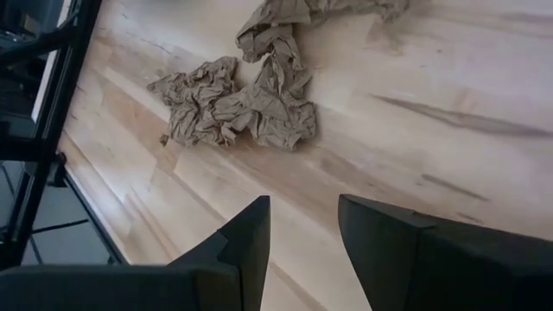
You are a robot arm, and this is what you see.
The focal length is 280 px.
* **depth to the spot at 7,227:** 0.564m
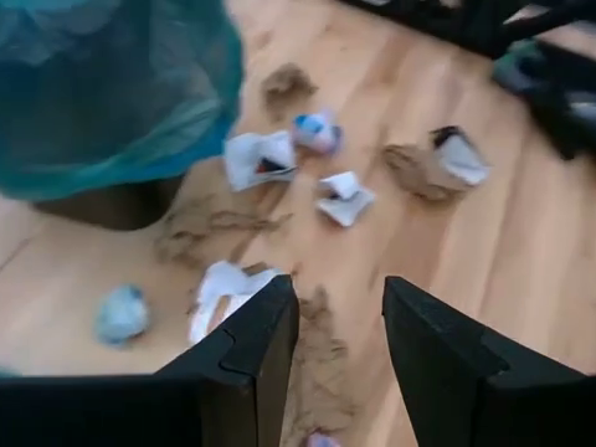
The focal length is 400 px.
* **depth to the spot at 445,334:** 0.072m
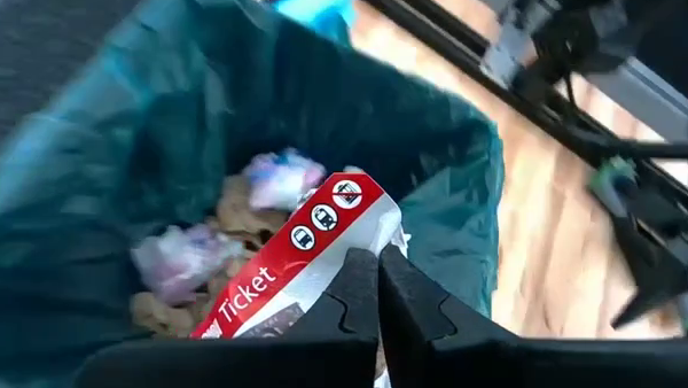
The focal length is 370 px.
* **depth to the spot at 279,43:** 0.207m
